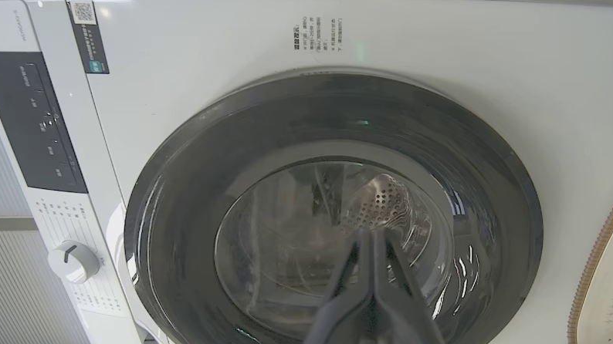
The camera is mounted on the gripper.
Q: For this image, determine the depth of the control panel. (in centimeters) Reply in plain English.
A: The depth is 37.7 cm.
